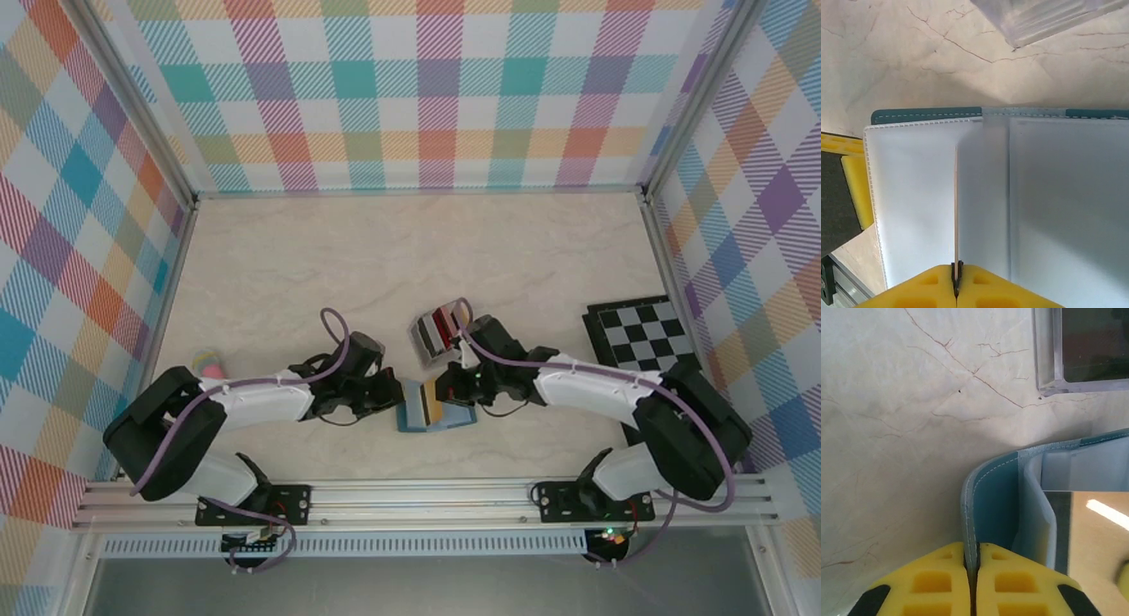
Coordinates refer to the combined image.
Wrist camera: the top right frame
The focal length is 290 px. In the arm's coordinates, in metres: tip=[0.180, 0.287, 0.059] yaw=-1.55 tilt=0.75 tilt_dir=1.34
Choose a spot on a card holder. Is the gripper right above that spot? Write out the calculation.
Card holder: at (1086, 231)
Where the gripper would land: (1022, 233)
Gap right in the picture: about 0.025 m
Gap up in the picture: about 0.009 m
Picture right, in the arm's axes = (cos(yaw), sin(yaw)) = (cos(-1.55), sin(-1.55)) = (0.021, -1.000)
Picture up, in the arm's axes = (-sin(yaw), cos(yaw)) = (1.000, 0.021)
Move = gap right * picture right + gap up * picture up = 0.025 * (0.021, -1.000) + 0.009 * (1.000, 0.021) = (0.010, -0.025) m
New position = tip + move = (0.180, 0.287) + (0.010, -0.025) = (0.190, 0.262) m
Length of the move = sqrt(0.010^2 + (-0.025)^2) = 0.027 m
Lined up (within 0.02 m)? 0.027 >= 0.02, so no
